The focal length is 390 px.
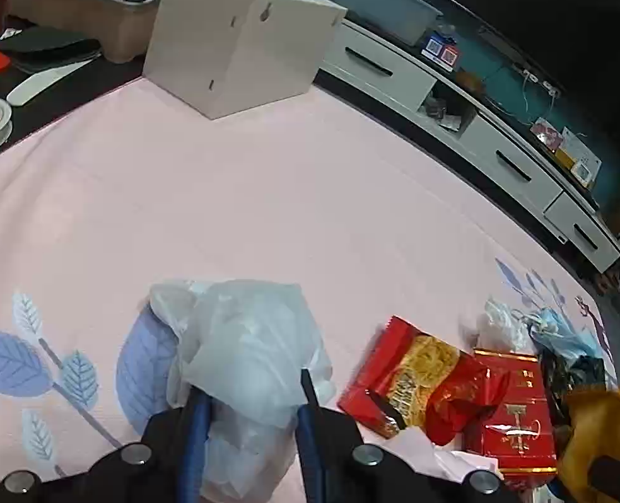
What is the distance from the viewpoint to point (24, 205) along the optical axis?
16.9 cm

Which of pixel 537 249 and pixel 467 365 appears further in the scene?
pixel 537 249

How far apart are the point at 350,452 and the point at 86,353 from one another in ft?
0.401

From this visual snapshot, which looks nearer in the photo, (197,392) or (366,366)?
(197,392)

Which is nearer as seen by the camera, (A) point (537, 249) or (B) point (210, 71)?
(B) point (210, 71)

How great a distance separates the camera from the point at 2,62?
24.0 cm

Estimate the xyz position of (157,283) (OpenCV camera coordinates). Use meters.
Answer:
(-0.075, 0.015, 0.180)

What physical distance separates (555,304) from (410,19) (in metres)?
1.548

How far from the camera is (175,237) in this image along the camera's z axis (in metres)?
0.205

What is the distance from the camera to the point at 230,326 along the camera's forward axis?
98mm

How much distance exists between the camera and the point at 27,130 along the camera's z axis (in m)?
0.206

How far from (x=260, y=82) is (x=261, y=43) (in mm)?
50

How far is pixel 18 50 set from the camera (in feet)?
0.814

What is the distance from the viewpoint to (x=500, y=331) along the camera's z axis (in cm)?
23.9

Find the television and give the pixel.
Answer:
(549, 7)

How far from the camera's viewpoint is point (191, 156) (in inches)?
10.23

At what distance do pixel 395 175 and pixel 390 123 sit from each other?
149.9 centimetres

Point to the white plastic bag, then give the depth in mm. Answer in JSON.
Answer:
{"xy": [246, 347], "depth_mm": 93}

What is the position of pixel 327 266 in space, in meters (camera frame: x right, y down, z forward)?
(0.011, 0.009, 0.246)
